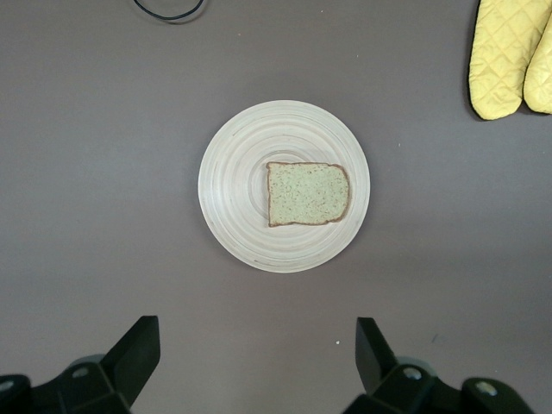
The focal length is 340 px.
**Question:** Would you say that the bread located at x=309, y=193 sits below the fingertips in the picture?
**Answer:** No.

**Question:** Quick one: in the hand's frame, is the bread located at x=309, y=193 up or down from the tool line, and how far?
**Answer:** You'd move 5.5 centimetres up.

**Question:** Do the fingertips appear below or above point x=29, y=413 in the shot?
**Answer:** The fingertips appear above point x=29, y=413 in the shot.

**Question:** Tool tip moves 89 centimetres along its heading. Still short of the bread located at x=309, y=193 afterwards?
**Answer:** no

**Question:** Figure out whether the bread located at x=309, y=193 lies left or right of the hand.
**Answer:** From what I can see, right.

